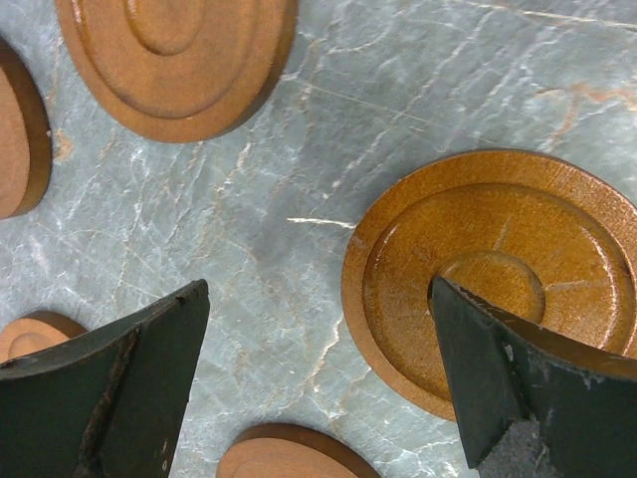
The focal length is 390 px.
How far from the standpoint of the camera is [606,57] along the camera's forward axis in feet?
0.381

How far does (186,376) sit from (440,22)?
14.3cm

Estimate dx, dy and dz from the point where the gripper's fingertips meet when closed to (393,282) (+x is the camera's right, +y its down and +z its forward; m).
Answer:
(0.029, -0.003, 0.005)

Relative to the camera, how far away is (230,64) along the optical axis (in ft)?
0.489

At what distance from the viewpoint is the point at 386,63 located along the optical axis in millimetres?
138

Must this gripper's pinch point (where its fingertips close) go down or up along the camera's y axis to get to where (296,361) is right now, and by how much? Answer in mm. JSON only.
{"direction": "down", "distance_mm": 41}

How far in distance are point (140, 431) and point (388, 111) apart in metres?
0.126

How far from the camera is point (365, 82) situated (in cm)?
14.2

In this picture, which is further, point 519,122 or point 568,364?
point 519,122

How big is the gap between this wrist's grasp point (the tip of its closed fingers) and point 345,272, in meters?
0.016

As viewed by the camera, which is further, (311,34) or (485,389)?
(311,34)

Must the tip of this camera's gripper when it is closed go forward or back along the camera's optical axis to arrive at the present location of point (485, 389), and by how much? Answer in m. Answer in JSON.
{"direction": "back", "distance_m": 0.049}

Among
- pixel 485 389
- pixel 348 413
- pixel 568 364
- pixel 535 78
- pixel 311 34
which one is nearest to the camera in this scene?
pixel 568 364

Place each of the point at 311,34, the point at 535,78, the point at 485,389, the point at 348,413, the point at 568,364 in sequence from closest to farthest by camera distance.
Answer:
the point at 568,364
the point at 485,389
the point at 535,78
the point at 311,34
the point at 348,413

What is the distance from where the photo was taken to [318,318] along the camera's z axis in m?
0.180

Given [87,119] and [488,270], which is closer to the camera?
[488,270]

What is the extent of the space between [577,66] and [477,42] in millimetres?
31

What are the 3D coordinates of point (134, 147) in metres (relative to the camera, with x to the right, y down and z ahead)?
(-0.092, -0.045, 0.189)

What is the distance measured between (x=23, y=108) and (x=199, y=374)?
6.48 inches

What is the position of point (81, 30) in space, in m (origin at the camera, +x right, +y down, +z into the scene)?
(-0.105, -0.091, 0.167)

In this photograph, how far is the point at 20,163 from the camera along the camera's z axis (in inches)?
7.98

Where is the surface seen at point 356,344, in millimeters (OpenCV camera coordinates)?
(14, 45, 169)

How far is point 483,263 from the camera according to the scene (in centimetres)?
13.9

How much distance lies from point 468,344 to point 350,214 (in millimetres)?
70

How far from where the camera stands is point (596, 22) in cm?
11.5

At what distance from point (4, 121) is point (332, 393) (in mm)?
218

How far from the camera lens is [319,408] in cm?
19.7
